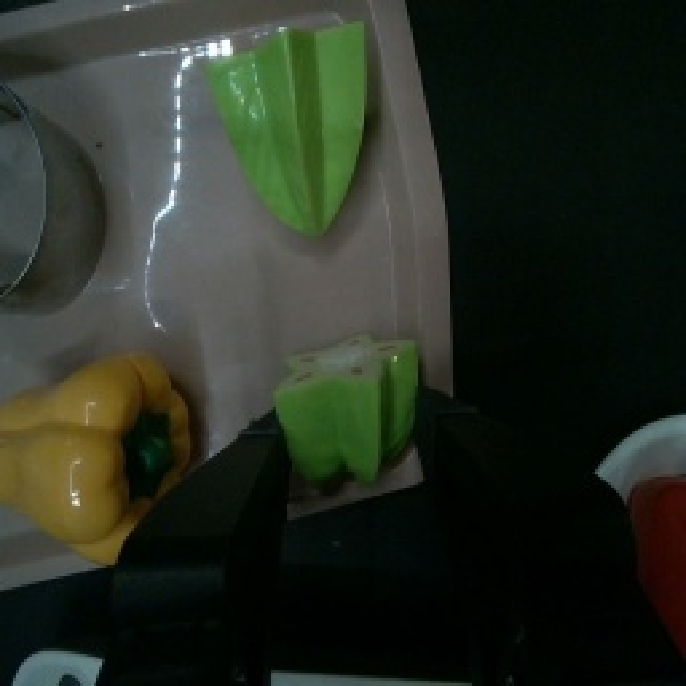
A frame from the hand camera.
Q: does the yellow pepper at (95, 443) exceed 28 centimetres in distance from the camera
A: no
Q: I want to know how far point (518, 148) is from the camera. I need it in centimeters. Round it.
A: 17
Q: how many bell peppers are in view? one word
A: one
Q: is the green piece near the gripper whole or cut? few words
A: cut, flat face showing
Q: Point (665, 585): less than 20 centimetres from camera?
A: yes
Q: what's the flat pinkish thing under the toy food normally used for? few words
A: carrying or holding items
